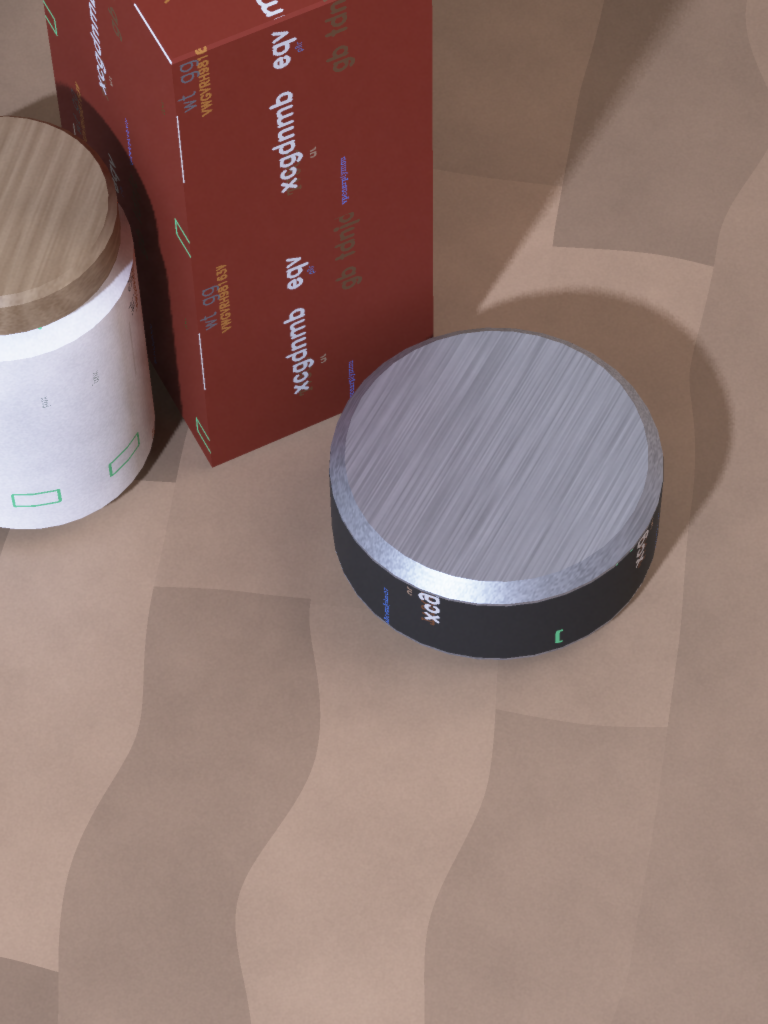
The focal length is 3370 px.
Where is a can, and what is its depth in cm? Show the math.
Position in the image: (495, 493)
Endpoints: (330, 494), (661, 494)
Size in pixels = 661 - 330 = 331 px
Real size ~ 8.4 cm
Distance = focal length * real size / size in pixels = 3370 * 8.4 / 331 = 85.5 cm
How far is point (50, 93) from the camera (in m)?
0.97
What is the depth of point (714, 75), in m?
0.97
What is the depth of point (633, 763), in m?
0.84
